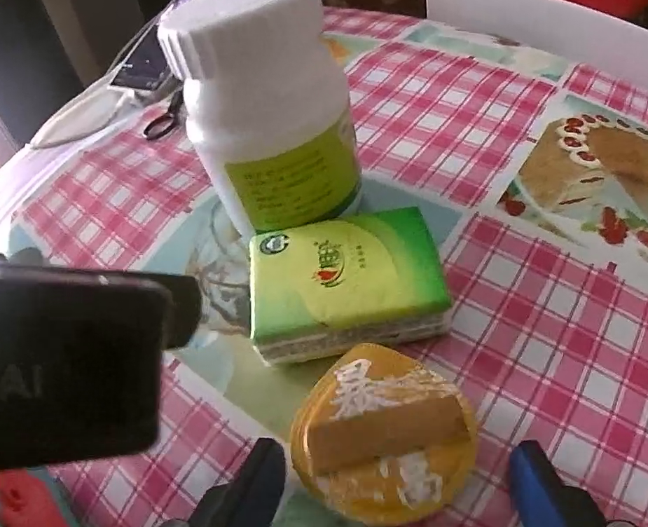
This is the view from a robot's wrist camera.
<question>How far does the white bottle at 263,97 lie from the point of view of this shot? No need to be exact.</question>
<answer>roughly 12 centimeters</answer>
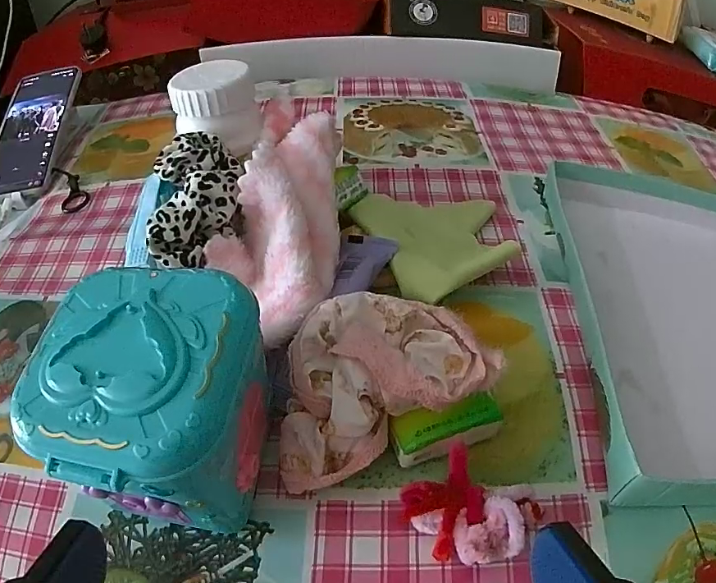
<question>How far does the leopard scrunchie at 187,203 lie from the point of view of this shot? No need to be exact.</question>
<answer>roughly 23 centimeters</answer>
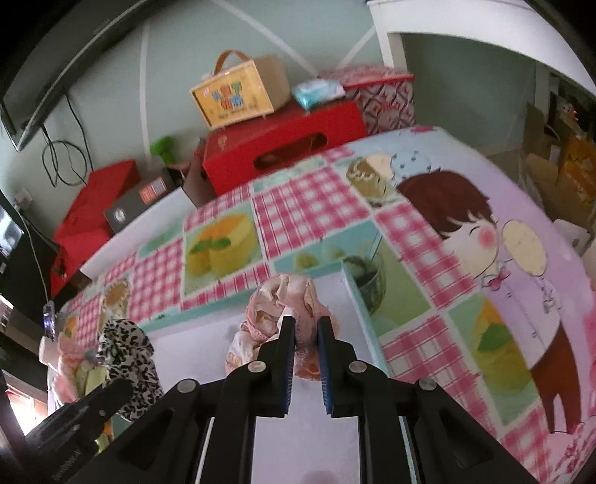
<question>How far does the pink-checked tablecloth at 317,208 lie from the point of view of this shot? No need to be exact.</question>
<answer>roughly 27 centimeters</answer>
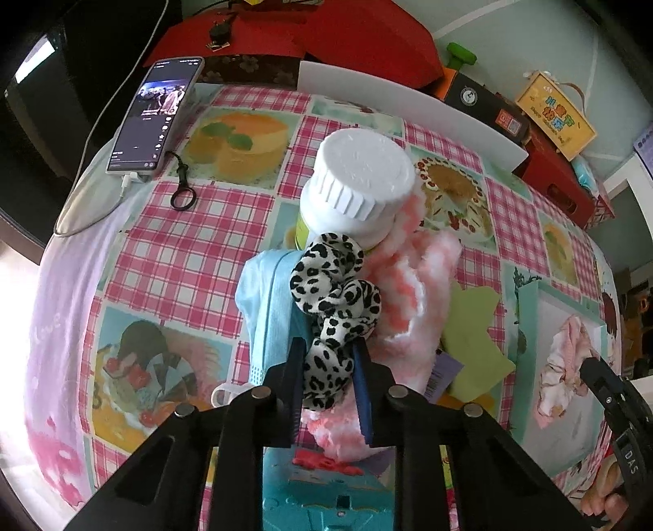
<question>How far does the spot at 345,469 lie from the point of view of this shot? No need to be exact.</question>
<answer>roughly 11 centimeters</answer>
